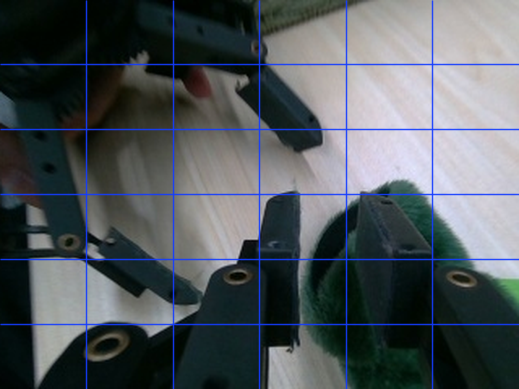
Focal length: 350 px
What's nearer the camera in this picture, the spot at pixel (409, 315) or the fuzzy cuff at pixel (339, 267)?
spot at pixel (409, 315)

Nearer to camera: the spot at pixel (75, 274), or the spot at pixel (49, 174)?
spot at pixel (49, 174)

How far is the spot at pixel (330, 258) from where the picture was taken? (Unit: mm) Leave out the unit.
109

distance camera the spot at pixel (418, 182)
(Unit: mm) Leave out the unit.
153

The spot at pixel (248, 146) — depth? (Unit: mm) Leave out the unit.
181

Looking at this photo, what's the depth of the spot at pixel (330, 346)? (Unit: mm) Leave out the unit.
92

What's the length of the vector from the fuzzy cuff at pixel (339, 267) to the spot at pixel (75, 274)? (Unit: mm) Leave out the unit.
125

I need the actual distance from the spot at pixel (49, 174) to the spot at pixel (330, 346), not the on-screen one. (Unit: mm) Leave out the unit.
98

